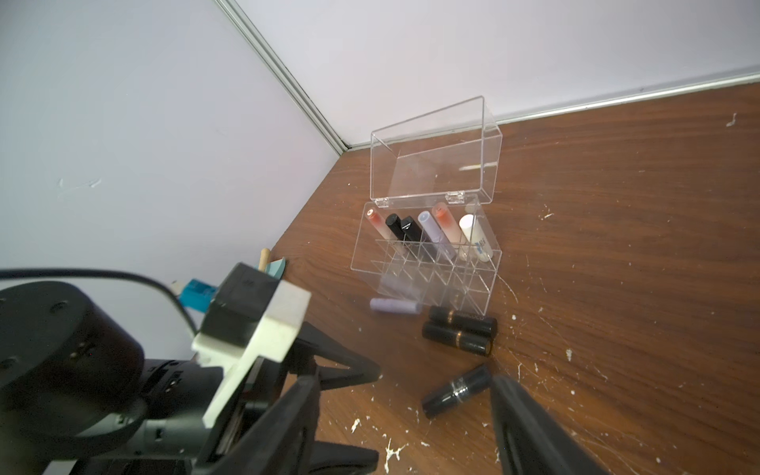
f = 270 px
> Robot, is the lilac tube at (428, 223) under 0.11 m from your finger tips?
no
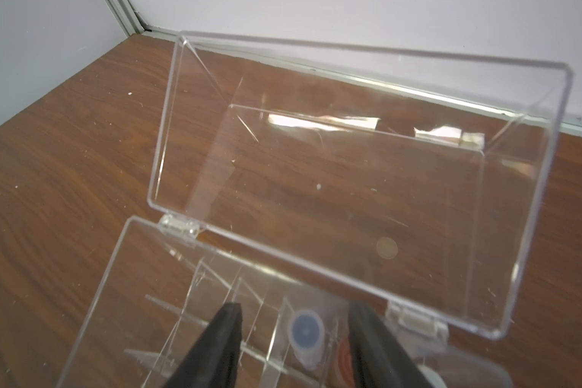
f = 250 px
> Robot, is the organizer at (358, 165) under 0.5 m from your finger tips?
yes
